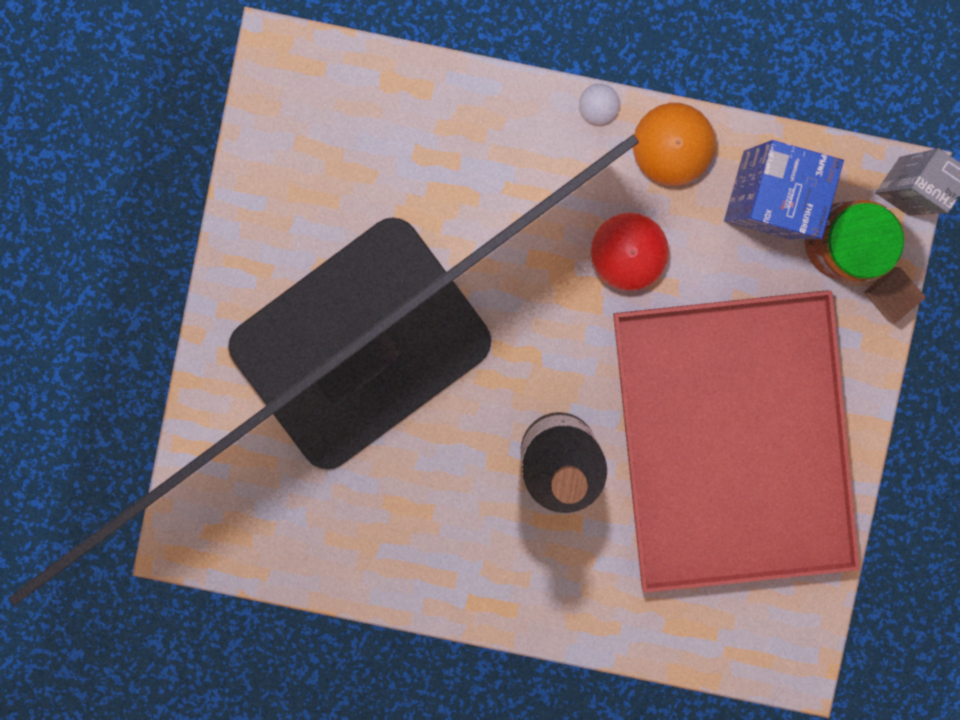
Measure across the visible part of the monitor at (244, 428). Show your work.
Physical size ≈ 59.6 cm
Endpoints: (11, 602), (636, 138)
Size in the image = sqrt((636 - 11)^2 + (602 - 138)^2) = 778 px
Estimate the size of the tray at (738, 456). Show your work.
Physical size ≈ 27.6 cm
Endpoints: (722, 301), (751, 580)
Size in the image = sqrt((751 - 722)^2 + (580 - 301)^2) = 281 px
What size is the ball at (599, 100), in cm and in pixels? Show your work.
Physical size ≈ 3.9 cm
Endpoints: (599, 83), (599, 124)
Size in the image = 124 - 83 = 41 px
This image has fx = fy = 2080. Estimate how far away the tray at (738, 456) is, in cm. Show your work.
Depth = focal length * physical size / size in the image = 2080 * 27.6 / 281 = 204.3 cm
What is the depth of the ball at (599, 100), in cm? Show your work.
Depth = focal length * physical size / size in the image = 2080 * 3.9 / 41 = 197.9 cm
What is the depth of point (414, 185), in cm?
203.6
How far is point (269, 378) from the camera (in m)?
2.038
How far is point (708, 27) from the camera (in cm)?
287.2
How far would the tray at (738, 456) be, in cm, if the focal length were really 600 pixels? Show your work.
Depth = focal length * physical size / size in the image = 600 * 27.6 / 281 = 58.9 cm
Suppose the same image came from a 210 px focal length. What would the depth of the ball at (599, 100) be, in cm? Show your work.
Depth = focal length * physical size / size in the image = 210 * 3.9 / 41 = 20.0 cm
